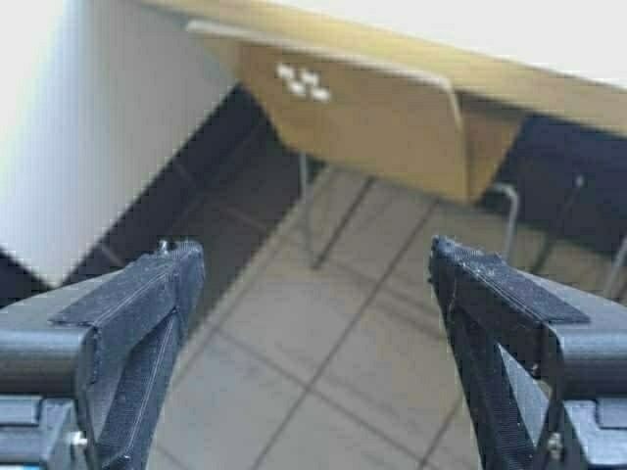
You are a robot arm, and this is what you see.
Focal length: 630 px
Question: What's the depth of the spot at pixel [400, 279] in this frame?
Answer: The spot at pixel [400, 279] has a depth from the camera of 1.42 m.

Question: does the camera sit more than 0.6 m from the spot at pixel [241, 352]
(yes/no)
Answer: Yes.

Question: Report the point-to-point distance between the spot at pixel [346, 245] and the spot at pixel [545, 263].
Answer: From the spot at pixel [346, 245] to the spot at pixel [545, 263] it is 0.45 m.

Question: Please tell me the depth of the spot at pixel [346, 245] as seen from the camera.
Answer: Looking through the camera, the spot at pixel [346, 245] is about 1.50 m away.

